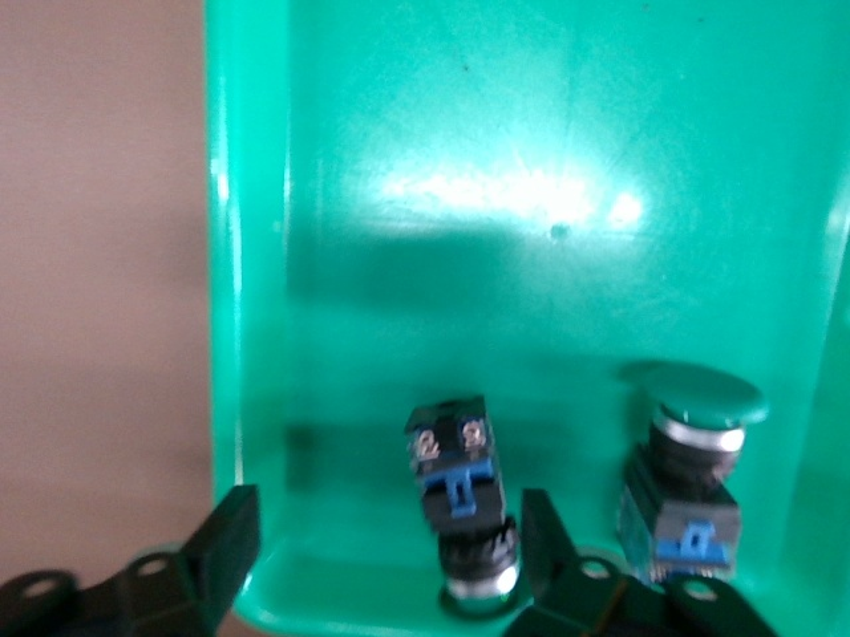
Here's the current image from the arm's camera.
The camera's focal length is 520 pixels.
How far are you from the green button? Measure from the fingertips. 11.0 cm
